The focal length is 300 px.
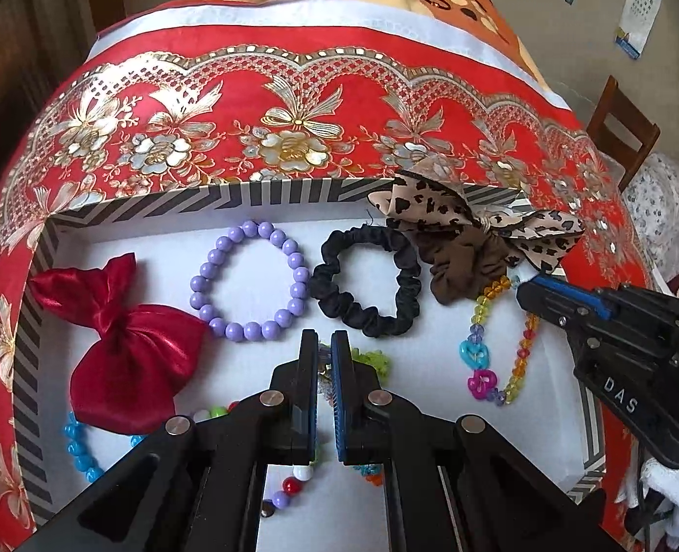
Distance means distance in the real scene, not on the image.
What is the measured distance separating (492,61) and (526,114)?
8.2cm

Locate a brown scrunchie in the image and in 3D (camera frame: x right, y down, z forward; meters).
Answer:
(466,262), at (0.073, -0.007, 0.161)

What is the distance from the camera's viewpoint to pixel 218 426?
0.068 meters

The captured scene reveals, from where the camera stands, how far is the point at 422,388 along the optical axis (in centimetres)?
15.4

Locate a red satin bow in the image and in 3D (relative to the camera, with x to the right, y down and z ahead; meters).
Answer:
(130, 340), at (-0.097, 0.031, 0.115)

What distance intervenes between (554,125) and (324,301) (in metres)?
0.429

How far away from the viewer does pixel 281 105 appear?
22.5 centimetres

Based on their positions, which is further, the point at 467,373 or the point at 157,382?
the point at 467,373

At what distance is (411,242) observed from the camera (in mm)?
182

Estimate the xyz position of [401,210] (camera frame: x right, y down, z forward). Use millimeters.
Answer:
(31, -32, 144)

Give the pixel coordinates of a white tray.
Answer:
[564,443]

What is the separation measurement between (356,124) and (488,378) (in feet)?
0.727

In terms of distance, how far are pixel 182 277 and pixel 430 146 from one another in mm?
229

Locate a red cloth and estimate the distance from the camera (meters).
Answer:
[306,95], 0.229 meters

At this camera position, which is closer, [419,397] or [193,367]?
[193,367]

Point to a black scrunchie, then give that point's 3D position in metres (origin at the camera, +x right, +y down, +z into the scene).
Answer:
(366, 280), at (0.016, 0.003, 0.174)

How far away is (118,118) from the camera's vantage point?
0.636 feet

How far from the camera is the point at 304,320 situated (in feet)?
0.516

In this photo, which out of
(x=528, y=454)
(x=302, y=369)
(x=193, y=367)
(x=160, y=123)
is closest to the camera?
(x=302, y=369)

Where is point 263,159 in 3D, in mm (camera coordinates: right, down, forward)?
(-55, -85, 204)

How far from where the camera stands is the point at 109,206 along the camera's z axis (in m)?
0.128

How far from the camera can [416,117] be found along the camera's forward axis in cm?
25.6
